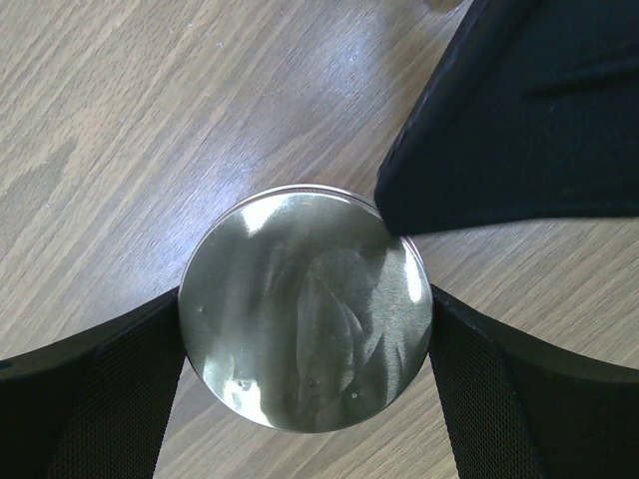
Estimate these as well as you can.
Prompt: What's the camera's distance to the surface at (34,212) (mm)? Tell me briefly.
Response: Depth: 191 millimeters.

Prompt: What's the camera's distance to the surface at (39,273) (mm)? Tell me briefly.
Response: Depth: 198 millimeters.

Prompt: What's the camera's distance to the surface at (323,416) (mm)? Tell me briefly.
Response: Depth: 130 millimeters.

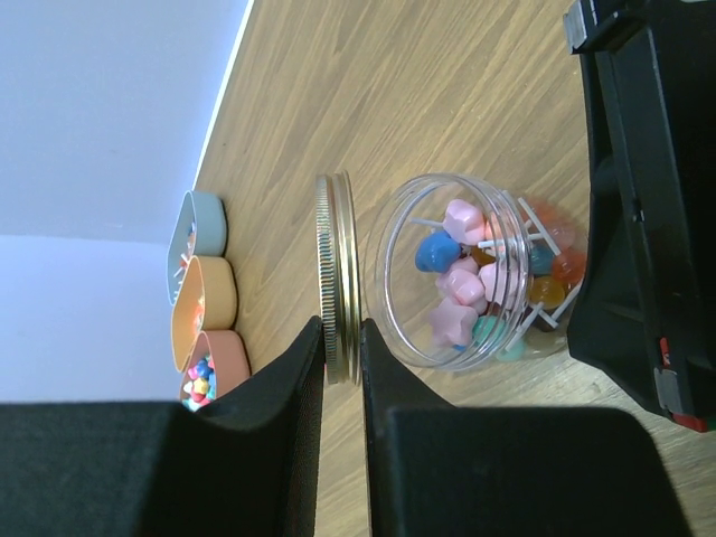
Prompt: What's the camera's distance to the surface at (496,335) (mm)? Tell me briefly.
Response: Depth: 182 millimeters.

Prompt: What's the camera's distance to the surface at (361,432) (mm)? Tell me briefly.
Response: Depth: 323 millimeters.

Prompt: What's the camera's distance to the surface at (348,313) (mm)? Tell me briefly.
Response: Depth: 135 millimeters.

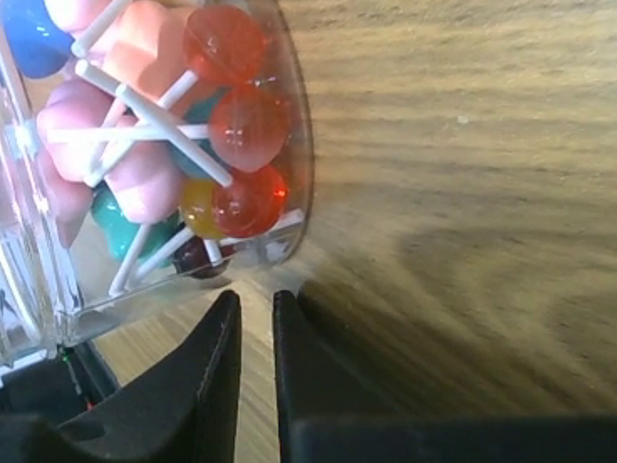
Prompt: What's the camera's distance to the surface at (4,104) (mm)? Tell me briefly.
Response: Depth: 98 millimeters.

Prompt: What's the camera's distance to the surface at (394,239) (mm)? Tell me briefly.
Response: Depth: 107 millimeters.

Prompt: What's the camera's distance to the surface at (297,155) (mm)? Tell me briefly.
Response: Depth: 121 millimeters.

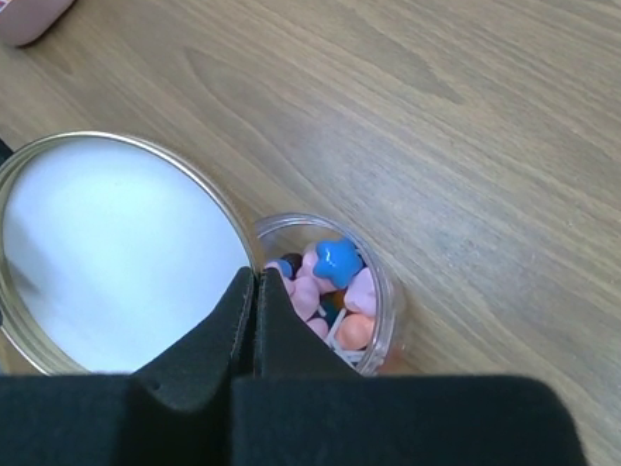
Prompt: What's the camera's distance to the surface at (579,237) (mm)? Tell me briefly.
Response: Depth: 255 millimeters.

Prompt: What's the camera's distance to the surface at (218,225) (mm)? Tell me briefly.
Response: Depth: 146 millimeters.

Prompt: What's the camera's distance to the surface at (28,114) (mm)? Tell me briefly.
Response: Depth: 421 millimeters.

